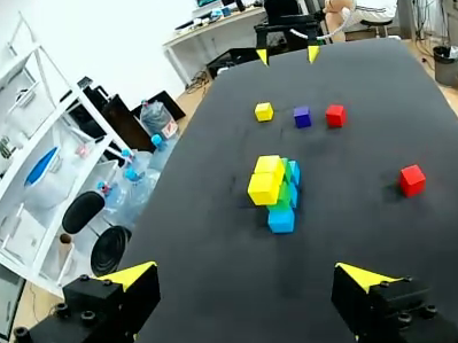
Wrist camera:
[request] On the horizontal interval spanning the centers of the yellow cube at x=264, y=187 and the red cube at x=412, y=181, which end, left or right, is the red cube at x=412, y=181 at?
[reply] Right
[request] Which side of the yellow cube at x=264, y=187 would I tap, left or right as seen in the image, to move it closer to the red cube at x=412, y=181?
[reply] Left
